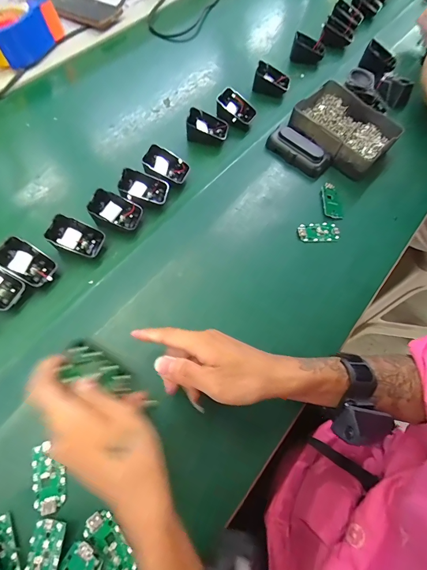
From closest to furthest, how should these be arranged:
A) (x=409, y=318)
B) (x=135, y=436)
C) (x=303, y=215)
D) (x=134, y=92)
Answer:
1. (x=135, y=436)
2. (x=303, y=215)
3. (x=134, y=92)
4. (x=409, y=318)

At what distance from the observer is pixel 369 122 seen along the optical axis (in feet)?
1.876

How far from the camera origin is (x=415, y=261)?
810 mm

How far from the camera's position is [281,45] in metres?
0.722

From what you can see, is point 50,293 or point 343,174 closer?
point 50,293

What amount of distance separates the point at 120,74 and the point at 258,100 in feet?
1.370

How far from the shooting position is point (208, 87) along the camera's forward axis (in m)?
0.625

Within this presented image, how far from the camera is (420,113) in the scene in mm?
661

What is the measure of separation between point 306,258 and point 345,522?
1.127 feet

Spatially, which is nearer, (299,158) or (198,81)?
(299,158)

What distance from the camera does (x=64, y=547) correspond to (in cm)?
30.3

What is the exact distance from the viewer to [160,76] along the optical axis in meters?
0.829

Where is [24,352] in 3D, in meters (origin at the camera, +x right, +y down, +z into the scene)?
(-0.231, 0.082, 0.391)

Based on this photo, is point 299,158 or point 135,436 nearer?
point 135,436

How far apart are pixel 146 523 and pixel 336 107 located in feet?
2.202

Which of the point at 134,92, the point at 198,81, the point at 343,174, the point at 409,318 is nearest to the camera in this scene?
the point at 343,174

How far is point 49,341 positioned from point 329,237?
16.42 inches

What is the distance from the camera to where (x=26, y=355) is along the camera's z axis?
389mm

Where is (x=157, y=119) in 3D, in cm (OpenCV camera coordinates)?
(-10.1, -29.9, 58.0)

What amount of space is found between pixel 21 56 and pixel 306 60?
567 mm

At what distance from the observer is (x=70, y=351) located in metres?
0.308

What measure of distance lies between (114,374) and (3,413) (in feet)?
0.489

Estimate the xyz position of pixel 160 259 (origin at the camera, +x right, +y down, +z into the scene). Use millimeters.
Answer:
(-74, -36, 448)
